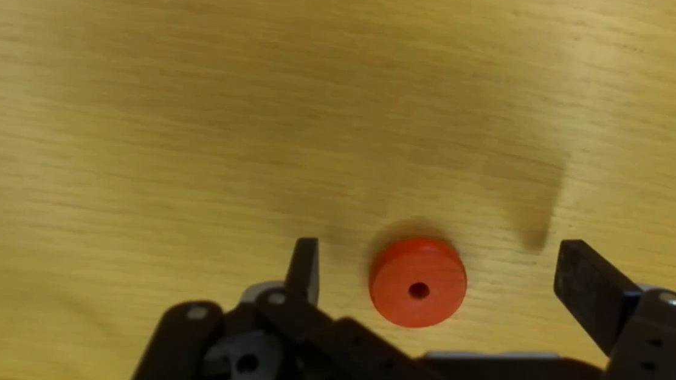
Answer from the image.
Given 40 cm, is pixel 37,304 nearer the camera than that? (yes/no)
yes
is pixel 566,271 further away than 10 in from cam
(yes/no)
no
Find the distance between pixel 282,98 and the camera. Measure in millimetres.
151 mm
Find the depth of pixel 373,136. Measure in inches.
6.1 in
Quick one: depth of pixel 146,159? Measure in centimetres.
16.1 cm
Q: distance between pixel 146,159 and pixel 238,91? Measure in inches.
1.7 in
